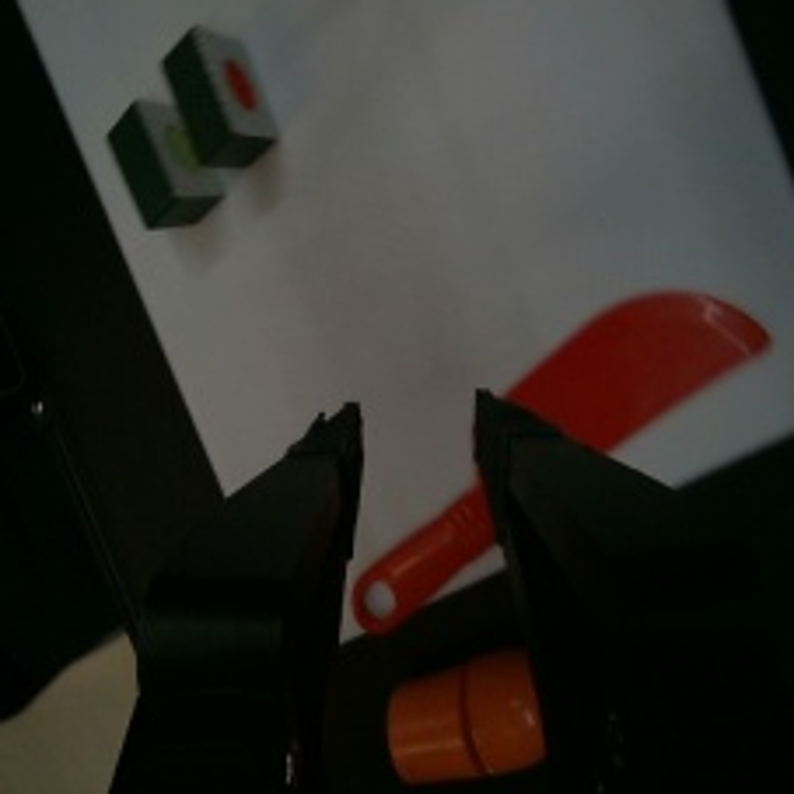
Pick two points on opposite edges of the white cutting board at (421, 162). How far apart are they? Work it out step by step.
Actual size ≈ 28.0 cm
Edge pixels: (134, 271), (736, 43)
Size in the image = √((736 − 134)² + (271 − 43)²) = 644 px
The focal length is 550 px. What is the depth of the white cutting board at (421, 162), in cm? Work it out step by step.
Distance = focal length × actual size ÷ size in the image = 550 × 28.0 ÷ 644 = 23.9 cm
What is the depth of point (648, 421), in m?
0.23
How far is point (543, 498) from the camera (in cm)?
9.5
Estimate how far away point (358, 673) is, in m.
0.29
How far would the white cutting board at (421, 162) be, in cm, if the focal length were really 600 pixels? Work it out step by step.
Distance = focal length × actual size ÷ size in the image = 600 × 28.0 ÷ 644 = 26.1 cm
